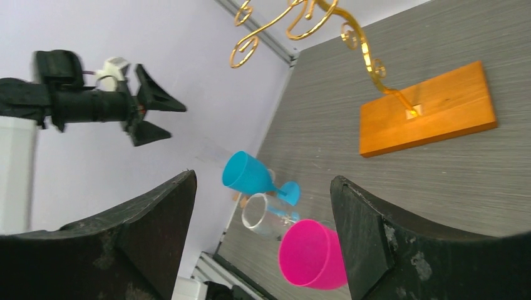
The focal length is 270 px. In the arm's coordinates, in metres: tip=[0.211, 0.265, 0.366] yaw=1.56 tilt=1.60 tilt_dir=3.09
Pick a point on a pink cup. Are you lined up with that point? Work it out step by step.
Pink cup: pixel (310, 256)
Spot straight below the gripper: (480, 297)
Offset right in the image ≈ -0.151 m
Offset up in the image ≈ 0.059 m
Image right, in the arm's axes = (cos(yaw), sin(yaw)) = (cos(1.56), sin(1.56)) = (0.011, 1.000)
Image up, in the arm's axes = (-sin(yaw), cos(yaw)) = (-1.000, 0.011)
Move = offset right × image right + offset up × image up = -0.151 × (0.011, 1.000) + 0.059 × (-1.000, 0.011) = (-0.061, -0.150) m
Target = tip + move = (0.211, 0.265) + (-0.061, -0.150) = (0.150, 0.115) m
Distance to move = √((-0.061)² + (-0.150)²) = 0.162 m
Lined up (within 0.02 m)? 0.162 ≥ 0.02, so no
